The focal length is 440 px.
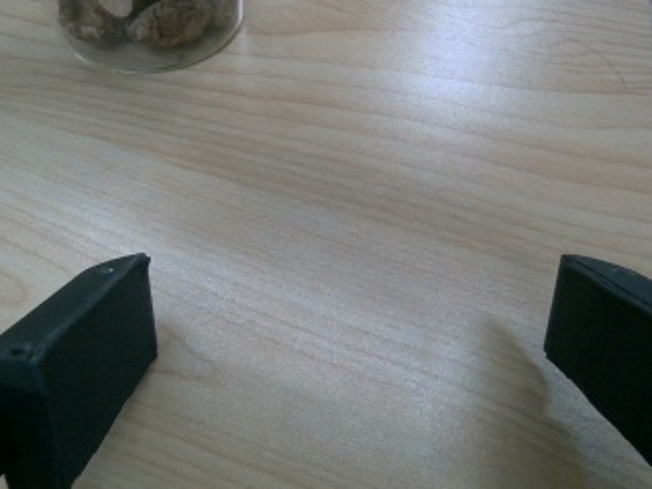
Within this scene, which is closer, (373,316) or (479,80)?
(373,316)

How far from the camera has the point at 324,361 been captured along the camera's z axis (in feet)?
0.324

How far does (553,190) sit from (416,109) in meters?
0.047

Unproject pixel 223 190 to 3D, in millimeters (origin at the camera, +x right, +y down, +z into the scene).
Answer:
(-28, -15, 119)

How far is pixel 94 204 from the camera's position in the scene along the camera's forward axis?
0.373 ft

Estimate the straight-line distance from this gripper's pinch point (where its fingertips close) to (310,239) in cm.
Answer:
1.2

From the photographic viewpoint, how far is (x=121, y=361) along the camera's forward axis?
72 mm

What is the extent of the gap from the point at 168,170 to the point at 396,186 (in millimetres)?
63

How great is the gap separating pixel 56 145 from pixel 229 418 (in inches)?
3.56

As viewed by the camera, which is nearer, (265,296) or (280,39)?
(265,296)

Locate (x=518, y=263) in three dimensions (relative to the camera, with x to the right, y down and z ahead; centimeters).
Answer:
(4.9, 0.5, 11.5)

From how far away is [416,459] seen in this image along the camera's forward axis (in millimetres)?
90

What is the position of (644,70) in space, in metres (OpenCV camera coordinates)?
(0.113, -0.062, 0.159)

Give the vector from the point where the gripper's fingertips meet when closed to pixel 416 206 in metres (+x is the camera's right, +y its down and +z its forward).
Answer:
(0.019, -0.017, 0.009)

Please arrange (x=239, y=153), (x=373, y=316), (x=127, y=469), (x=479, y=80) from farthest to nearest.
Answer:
(x=479, y=80)
(x=239, y=153)
(x=373, y=316)
(x=127, y=469)

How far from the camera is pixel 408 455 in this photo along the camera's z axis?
0.297 ft

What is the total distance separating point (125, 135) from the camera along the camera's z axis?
0.126 meters

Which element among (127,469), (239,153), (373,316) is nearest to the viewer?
(127,469)

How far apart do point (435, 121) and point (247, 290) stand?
79 mm

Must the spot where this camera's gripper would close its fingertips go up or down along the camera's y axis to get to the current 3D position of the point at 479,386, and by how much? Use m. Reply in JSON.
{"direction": "down", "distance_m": 0.025}

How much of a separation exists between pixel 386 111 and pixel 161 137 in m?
0.068

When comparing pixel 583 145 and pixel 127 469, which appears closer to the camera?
pixel 127 469

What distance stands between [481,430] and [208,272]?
0.232 ft

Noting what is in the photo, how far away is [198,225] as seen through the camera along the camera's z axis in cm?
11.3

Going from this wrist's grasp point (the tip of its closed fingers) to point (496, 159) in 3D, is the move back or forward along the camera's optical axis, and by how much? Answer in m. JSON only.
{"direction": "forward", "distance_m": 0.020}

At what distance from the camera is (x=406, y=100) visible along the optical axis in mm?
142

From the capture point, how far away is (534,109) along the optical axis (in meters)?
0.144
